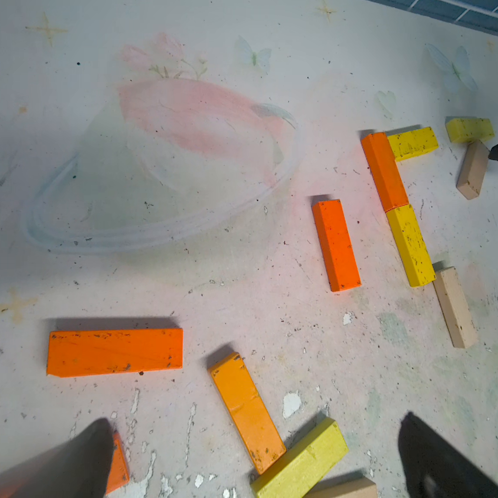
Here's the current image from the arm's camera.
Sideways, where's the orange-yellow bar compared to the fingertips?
left by 0.6 cm
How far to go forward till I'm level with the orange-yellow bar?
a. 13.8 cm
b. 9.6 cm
b.
